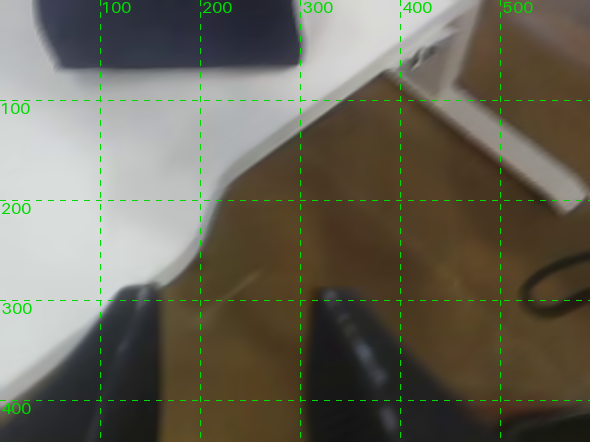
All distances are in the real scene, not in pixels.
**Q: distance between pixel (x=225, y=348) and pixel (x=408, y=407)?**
95.8 cm

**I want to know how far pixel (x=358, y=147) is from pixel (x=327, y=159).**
5.8 cm

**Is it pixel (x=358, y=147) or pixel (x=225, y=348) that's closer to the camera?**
pixel (x=225, y=348)

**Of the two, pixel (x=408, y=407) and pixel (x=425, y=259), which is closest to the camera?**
pixel (x=408, y=407)

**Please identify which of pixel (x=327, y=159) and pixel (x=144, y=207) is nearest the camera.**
pixel (x=144, y=207)

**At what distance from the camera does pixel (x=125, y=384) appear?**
8.8 cm

